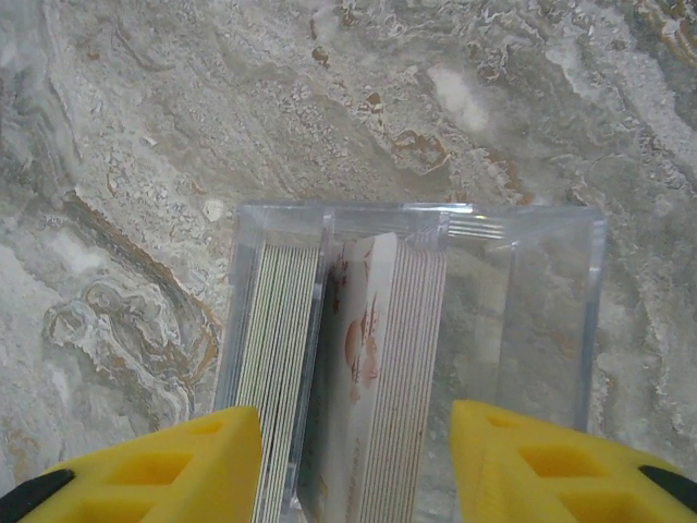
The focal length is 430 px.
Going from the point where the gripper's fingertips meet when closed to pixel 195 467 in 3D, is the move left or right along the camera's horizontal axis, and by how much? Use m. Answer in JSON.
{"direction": "left", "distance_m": 0.025}

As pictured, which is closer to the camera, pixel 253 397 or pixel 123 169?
pixel 253 397

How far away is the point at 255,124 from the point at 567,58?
0.13m

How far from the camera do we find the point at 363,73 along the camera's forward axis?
178 millimetres

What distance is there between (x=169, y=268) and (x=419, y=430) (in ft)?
0.47

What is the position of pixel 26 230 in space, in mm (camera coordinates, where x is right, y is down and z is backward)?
(-173, -17, -225)

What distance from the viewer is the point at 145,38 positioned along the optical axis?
217 mm

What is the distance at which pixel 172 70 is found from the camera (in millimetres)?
209

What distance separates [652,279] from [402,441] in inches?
4.08

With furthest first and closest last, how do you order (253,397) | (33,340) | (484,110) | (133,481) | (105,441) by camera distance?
(33,340) → (105,441) → (484,110) → (253,397) → (133,481)

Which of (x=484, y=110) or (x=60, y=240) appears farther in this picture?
(x=60, y=240)

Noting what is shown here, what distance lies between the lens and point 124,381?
0.20m

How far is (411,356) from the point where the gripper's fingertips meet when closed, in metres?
0.02

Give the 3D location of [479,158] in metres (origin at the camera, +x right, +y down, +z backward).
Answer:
(0.049, -0.039, -0.160)

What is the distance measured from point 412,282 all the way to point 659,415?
10.1cm

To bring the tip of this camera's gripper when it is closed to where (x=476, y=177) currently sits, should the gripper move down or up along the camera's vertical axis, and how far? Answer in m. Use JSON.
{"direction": "up", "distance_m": 0.067}

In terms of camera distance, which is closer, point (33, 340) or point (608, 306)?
point (608, 306)

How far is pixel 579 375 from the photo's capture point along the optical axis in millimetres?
142

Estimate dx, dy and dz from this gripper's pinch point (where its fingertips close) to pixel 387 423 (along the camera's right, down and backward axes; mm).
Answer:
(7, 1, -3)

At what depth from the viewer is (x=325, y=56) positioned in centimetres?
18.5

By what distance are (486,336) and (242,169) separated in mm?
124

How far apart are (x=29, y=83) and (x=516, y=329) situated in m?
0.28

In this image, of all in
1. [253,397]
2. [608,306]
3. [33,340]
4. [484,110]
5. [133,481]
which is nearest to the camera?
[133,481]

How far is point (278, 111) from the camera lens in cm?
18.8

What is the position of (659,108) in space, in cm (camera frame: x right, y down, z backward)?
(10.6, -5.3, -14.4)

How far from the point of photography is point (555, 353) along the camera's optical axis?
14.4 cm

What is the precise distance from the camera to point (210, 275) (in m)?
0.19
